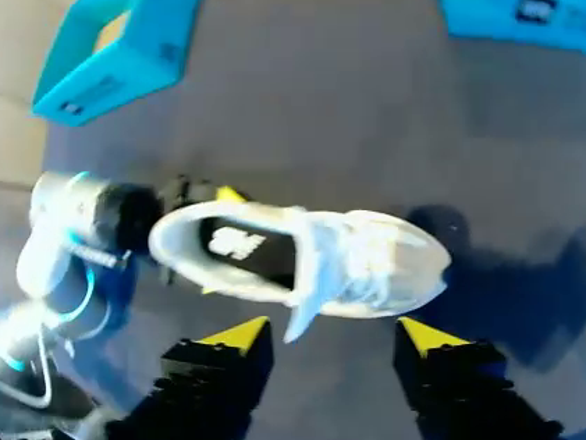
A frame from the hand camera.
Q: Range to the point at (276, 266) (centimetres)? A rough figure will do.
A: 31 cm
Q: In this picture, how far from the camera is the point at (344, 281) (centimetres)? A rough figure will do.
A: 23 cm
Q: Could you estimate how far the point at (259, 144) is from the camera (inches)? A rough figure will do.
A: 14 in
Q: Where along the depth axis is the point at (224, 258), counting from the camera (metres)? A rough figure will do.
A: 0.32 m
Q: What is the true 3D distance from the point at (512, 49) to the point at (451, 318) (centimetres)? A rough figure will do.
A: 35 cm
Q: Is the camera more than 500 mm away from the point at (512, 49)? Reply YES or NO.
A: NO
